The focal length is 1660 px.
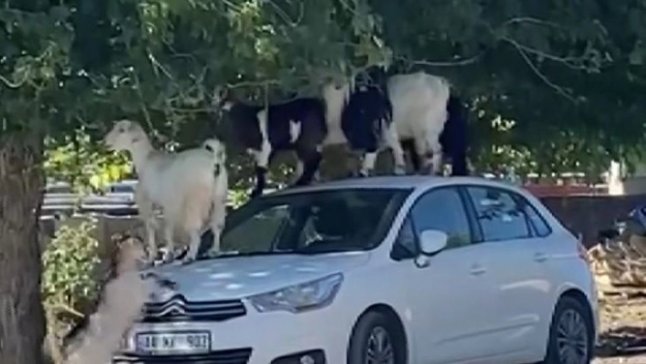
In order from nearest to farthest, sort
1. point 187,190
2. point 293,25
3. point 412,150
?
point 293,25, point 187,190, point 412,150

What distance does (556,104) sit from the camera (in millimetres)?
13578

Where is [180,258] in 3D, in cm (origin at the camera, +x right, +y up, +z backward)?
(-98, -53, -1139)

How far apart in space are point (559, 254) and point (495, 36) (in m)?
1.99

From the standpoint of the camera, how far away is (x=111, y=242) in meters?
18.0

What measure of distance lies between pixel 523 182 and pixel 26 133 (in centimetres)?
861

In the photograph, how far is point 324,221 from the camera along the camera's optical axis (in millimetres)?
11617

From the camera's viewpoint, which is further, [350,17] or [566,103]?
[566,103]

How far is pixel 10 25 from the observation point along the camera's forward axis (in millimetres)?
8594

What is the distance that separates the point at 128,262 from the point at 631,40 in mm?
4165

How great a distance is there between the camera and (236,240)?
11742mm

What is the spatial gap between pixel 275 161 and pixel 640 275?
10.7 meters

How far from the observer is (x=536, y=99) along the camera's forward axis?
1362 cm

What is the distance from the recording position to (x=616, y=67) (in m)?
12.9

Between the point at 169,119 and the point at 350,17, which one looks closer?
the point at 350,17

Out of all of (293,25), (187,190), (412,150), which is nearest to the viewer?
(293,25)

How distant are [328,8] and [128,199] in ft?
39.3

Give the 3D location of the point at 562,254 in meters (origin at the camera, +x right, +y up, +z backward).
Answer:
(1.86, -0.56, -12.84)

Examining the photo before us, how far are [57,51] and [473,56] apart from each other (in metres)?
4.76

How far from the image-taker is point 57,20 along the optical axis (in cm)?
872

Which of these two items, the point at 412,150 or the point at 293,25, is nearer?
the point at 293,25

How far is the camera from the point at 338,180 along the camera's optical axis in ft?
41.3

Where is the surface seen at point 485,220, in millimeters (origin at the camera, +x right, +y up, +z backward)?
(1202, -283, -12227)
